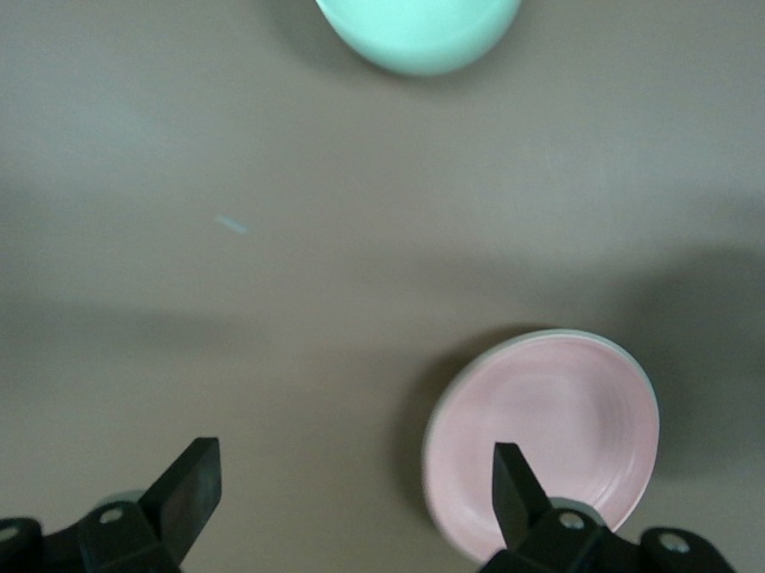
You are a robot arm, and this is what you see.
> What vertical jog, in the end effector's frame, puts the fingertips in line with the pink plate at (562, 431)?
down 2.8 inches
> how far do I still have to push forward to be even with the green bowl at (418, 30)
6.3 inches
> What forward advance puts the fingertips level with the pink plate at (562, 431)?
8.2 inches
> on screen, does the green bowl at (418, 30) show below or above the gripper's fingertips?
above
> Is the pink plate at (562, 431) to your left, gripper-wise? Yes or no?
no
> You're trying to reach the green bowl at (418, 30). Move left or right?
right
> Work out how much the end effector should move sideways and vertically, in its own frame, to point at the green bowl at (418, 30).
right 1.2 inches, up 8.7 inches
